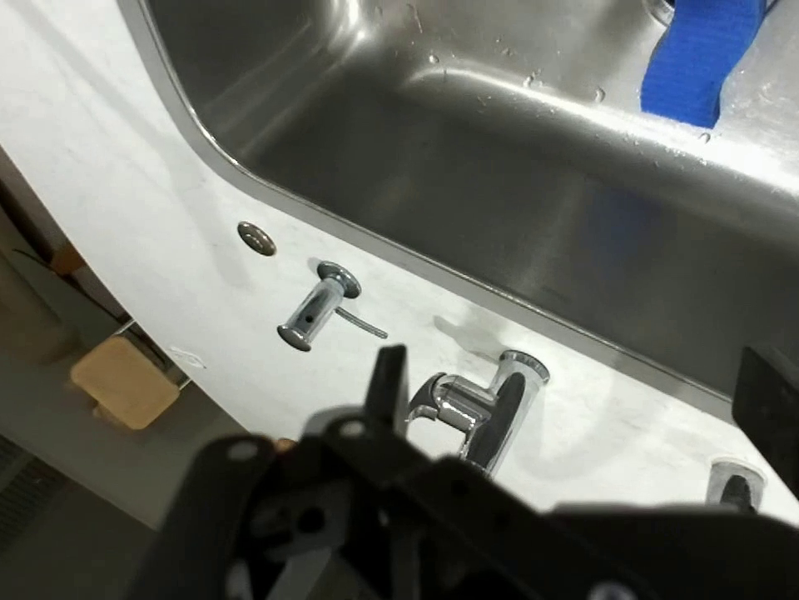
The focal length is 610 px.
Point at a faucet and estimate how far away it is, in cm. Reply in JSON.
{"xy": [482, 411], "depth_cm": 53.7}
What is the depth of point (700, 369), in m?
0.515
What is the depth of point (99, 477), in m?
5.235
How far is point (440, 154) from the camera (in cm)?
60.3
